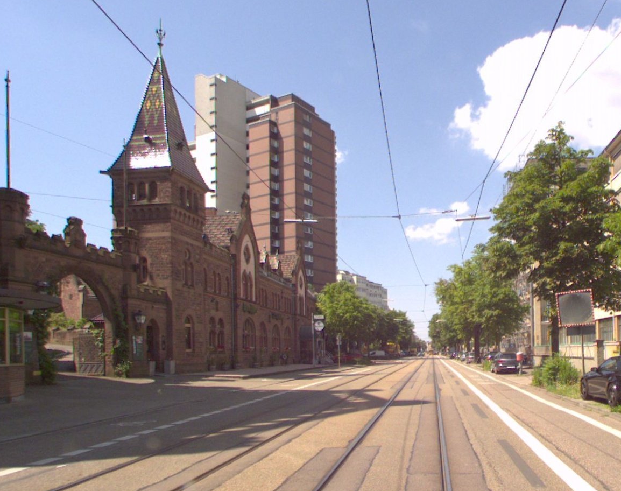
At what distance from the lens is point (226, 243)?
41912 millimetres

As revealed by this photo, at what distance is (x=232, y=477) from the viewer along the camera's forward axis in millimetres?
6370

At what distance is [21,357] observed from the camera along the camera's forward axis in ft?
59.2

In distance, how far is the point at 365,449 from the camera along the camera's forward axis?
297 inches

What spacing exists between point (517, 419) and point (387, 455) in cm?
479

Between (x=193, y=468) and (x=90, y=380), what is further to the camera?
(x=90, y=380)

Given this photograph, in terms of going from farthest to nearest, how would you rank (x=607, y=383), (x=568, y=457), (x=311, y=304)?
(x=311, y=304) → (x=607, y=383) → (x=568, y=457)

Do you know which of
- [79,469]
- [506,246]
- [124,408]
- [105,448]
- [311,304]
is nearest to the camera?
[79,469]

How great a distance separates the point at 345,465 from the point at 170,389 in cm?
1706

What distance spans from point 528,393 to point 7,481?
14.9 metres

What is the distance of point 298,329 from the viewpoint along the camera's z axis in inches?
2265

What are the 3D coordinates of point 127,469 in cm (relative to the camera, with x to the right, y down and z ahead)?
(-240, 298, 729)

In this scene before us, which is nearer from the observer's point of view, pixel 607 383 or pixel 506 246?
pixel 607 383

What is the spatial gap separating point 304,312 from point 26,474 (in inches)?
2128

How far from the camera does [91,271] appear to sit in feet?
90.0

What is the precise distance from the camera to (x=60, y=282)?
25586 millimetres

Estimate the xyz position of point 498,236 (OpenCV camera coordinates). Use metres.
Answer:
(8.13, -0.52, 21.91)

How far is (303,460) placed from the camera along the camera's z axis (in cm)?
721

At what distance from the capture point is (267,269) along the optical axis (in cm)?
5007

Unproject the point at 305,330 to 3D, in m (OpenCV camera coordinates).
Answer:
(-0.26, 9.16, 57.72)

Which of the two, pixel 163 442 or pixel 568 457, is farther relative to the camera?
pixel 163 442

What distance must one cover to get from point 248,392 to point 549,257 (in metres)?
12.8

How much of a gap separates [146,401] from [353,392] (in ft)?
22.7
